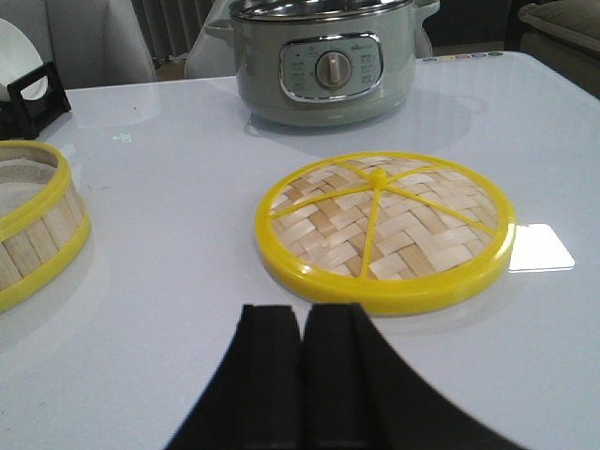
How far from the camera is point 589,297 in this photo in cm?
32.4

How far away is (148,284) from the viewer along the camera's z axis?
14.80 inches

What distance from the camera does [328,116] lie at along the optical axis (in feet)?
1.859

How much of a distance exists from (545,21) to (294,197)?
1372 mm

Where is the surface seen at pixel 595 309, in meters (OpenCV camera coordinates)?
(0.202, 0.065, 0.315)

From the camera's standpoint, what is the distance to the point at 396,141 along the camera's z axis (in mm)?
561

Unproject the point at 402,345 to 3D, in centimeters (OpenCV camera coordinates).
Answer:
(6.9, 8.6, 30.3)

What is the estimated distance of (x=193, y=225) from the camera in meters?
0.443

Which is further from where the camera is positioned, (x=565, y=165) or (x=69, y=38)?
(x=69, y=38)

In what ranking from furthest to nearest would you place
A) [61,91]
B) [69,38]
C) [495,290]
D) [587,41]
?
1. [587,41]
2. [69,38]
3. [61,91]
4. [495,290]

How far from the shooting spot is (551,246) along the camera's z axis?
37.4 centimetres

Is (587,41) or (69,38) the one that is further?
(587,41)

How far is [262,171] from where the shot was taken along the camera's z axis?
0.525 metres

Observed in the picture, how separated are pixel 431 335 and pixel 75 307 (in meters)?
0.266

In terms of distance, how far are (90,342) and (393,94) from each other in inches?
17.38

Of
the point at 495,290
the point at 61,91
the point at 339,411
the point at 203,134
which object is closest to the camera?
the point at 339,411

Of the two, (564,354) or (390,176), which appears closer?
(564,354)

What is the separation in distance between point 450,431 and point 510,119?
0.591 metres

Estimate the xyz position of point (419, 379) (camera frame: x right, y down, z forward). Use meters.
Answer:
(0.021, 0.029, 0.081)

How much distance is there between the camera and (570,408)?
0.844 ft

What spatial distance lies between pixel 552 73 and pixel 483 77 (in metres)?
0.103

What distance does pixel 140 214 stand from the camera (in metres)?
0.468

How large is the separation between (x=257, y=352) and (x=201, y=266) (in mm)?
305
